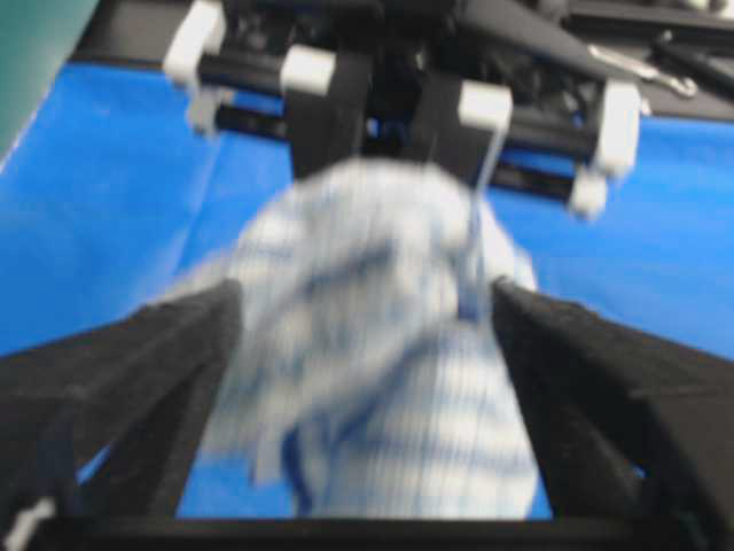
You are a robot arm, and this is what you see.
I'd like the distance from the camera to pixel column 278, row 496. Use cm. Leave out the unit.
41.0
What's the depth of pixel column 139, row 431 in this frame (cm)? Leave out the unit.
13.4
How far off is pixel column 457, row 146 from whoever took this picture (cm)? Leave out the unit.
22.3
closer to camera: pixel column 166, row 211 or pixel column 322, row 69?
pixel column 322, row 69
